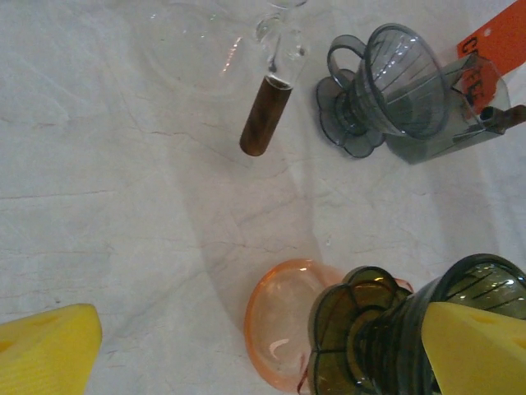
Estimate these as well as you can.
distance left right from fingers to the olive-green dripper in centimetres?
Right by 5.9 centimeters

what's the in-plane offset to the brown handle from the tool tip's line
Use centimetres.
Right by 0.4 centimeters; up by 2.7 centimeters

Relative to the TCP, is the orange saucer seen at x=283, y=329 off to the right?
Yes

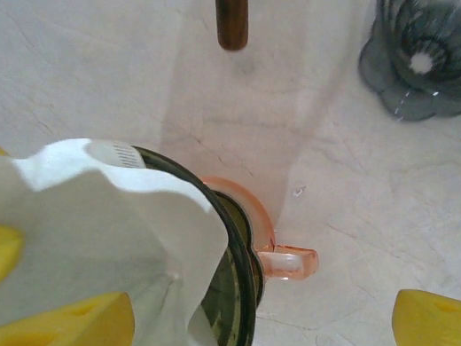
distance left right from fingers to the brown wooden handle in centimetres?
Left by 1.7 centimeters

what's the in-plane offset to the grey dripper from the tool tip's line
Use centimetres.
Right by 13.1 centimeters; up by 5.2 centimeters

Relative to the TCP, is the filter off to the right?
No

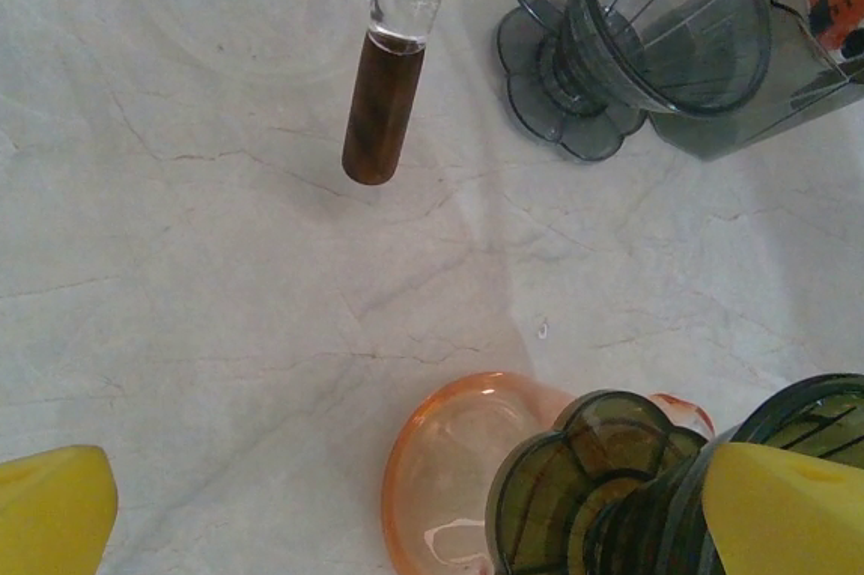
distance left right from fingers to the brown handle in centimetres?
Left by 0.7 centimeters

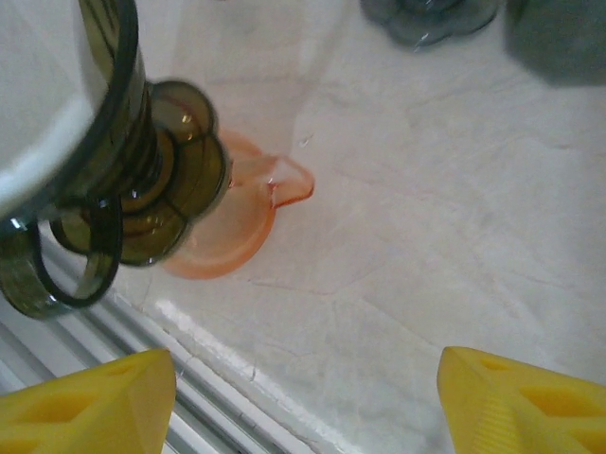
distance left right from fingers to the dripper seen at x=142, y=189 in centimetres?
Left by 7.1 centimeters

